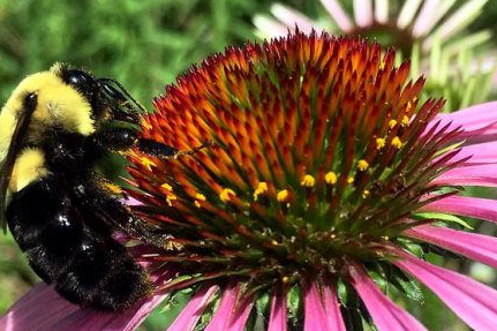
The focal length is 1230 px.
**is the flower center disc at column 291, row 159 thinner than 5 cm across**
yes

